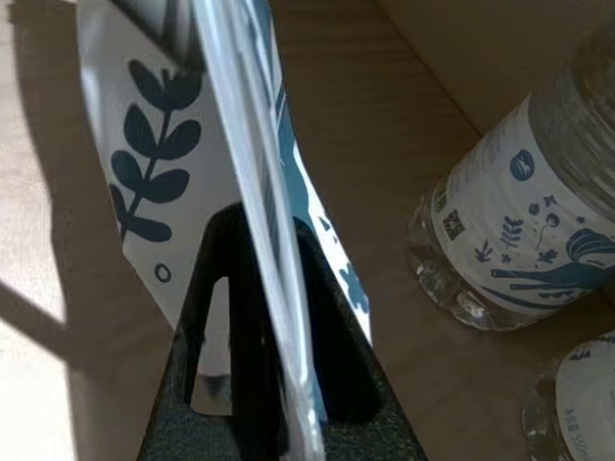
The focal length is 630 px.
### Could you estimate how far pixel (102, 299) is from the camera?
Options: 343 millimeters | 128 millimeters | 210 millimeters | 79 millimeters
210 millimeters

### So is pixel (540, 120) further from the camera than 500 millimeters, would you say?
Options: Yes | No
No

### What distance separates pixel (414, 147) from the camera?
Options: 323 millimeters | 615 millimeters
323 millimeters

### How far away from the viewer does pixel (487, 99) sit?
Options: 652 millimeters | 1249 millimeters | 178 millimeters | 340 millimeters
340 millimeters

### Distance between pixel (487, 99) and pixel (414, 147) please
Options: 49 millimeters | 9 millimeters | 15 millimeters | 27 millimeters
49 millimeters

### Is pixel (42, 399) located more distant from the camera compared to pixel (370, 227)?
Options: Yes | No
No

